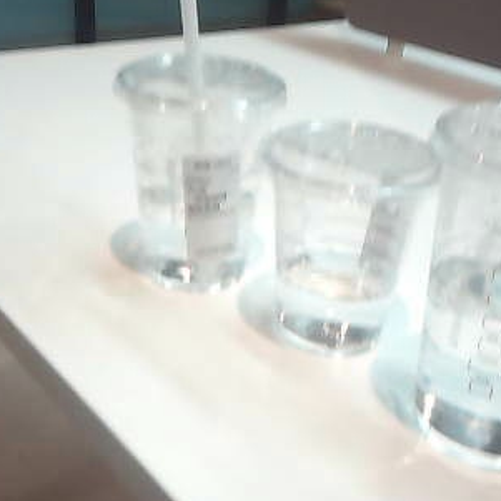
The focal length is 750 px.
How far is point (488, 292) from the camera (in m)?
0.30
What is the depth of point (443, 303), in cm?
32.2
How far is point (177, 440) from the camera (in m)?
0.34
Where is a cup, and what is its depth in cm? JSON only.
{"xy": [350, 178], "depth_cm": 35.2}
